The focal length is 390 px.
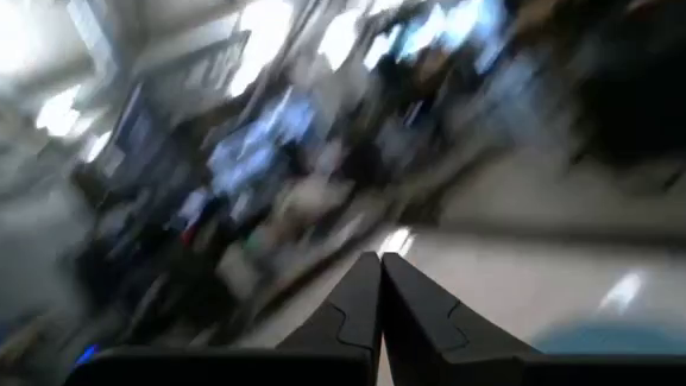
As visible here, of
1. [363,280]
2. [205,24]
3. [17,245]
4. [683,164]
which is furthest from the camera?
[205,24]

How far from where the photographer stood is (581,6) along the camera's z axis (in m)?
2.29

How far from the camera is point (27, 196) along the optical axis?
2.85 m

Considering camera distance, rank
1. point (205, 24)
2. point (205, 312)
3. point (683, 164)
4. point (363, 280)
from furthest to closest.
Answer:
point (205, 24) > point (683, 164) > point (205, 312) > point (363, 280)

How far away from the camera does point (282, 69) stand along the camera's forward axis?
3425 mm

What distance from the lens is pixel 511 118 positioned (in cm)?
321.9

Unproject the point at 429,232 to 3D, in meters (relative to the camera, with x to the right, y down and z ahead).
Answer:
(0.154, 0.070, 0.688)

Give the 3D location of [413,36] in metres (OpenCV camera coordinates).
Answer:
(0.593, -1.328, 3.280)

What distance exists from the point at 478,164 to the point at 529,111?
0.63m

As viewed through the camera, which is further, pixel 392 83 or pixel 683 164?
pixel 392 83

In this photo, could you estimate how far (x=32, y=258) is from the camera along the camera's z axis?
2846 mm

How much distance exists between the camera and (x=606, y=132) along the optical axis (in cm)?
216.7

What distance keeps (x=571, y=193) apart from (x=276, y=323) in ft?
7.29

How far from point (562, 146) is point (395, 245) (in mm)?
2666

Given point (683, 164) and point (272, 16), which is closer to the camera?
point (683, 164)

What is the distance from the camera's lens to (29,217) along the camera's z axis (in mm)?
2851

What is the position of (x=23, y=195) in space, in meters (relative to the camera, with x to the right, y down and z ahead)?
(-2.380, 0.018, 2.839)

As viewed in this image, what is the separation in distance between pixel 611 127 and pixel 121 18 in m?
3.59

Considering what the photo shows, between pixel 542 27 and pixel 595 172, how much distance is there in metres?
1.20

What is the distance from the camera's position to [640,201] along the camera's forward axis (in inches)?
74.03

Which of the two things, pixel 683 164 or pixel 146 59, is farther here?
pixel 146 59

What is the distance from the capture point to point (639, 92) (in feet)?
6.55

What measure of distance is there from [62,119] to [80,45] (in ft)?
1.90
